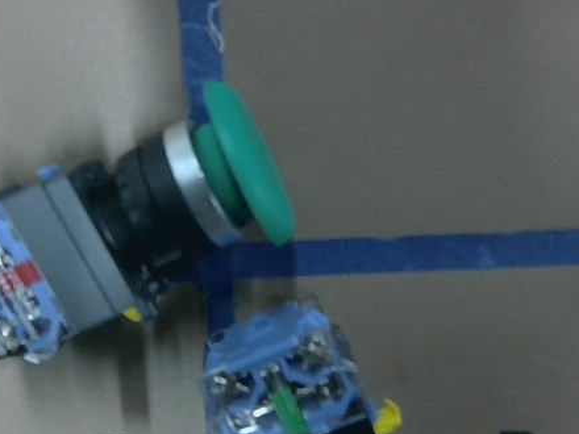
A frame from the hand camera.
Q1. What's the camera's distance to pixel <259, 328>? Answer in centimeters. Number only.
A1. 15.1

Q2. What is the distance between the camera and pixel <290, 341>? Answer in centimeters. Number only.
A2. 13.6

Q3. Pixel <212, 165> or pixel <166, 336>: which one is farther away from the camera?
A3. pixel <166, 336>

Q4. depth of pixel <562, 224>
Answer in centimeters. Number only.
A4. 16.4

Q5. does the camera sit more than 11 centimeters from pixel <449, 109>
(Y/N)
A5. Y

